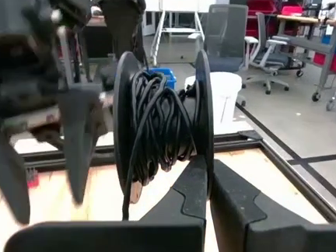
1. What's the z-distance of the spot at pixel (301, 52) from the camera? Use a full sentence.
The spot at pixel (301, 52) appears at a camera distance of 390.2 centimeters.
2. In this picture, how far from the camera is the black spool at (160, 116)? Use a full sentence.
From the viewpoint of this photo, the black spool at (160, 116) is 11.4 centimeters away.
3. How far away does the spot at pixel (306, 76) sit from the point where this was shot? Use a full sentence.
Looking through the camera, the spot at pixel (306, 76) is about 406.5 centimeters away.
4. Compared with the spot at pixel (177, 99), is the spot at pixel (167, 210) farther from the camera?
no
5. Quick one: the spot at pixel (311, 46) nearer the lens than the spot at pixel (152, 125)?
no
